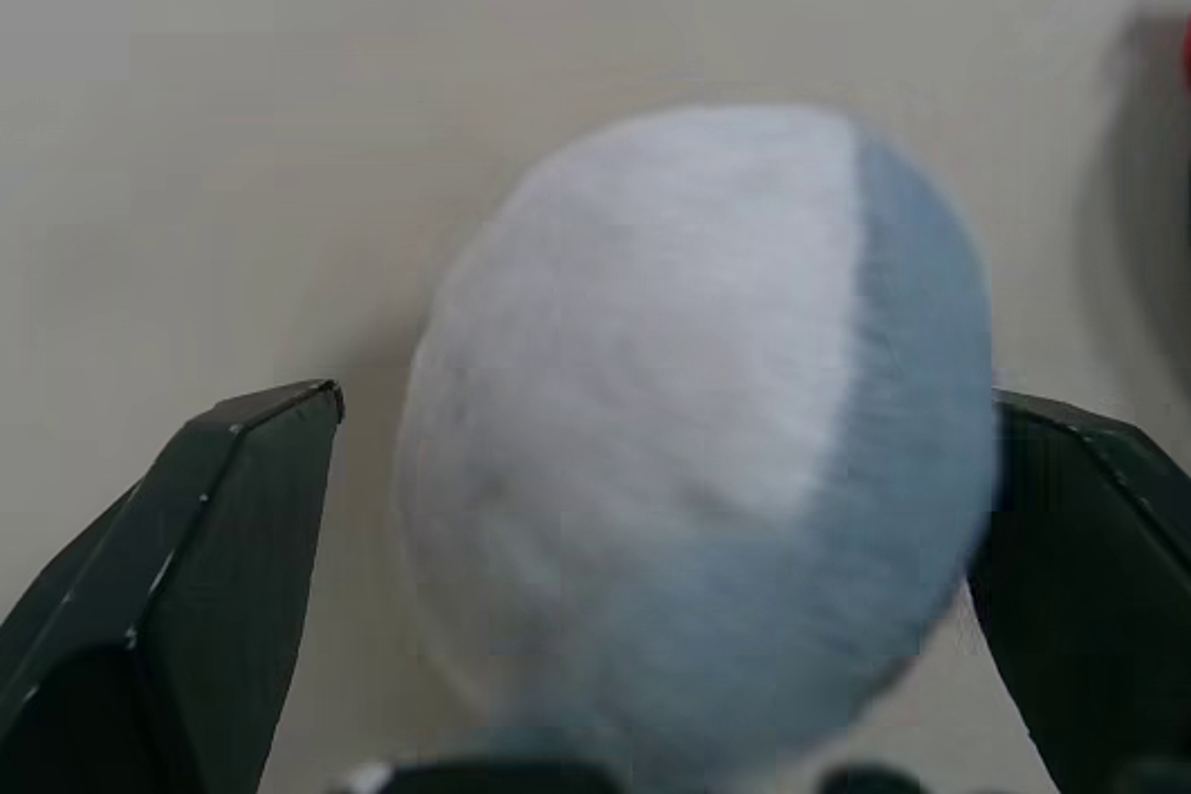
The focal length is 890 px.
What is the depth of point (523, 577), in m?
0.076
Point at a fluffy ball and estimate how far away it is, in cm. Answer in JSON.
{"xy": [707, 445], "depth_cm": 7.2}
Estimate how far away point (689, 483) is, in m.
0.071
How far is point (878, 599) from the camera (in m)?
0.074
